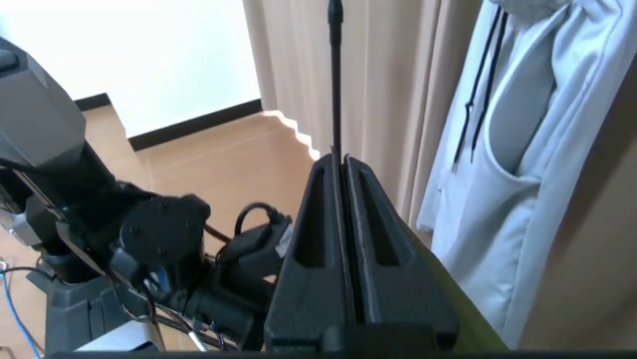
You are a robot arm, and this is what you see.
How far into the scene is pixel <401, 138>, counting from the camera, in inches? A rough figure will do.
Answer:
Around 32in.
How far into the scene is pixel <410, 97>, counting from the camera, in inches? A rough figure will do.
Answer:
Around 29in.
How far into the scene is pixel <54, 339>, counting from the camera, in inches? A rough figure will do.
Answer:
Around 20in.
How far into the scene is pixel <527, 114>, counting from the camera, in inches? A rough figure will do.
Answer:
Around 11in.
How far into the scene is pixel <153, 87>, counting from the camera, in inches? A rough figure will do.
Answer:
Around 71in.
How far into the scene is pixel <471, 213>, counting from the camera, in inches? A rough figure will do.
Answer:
Around 13in.
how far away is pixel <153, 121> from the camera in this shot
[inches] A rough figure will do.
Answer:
Around 74in.
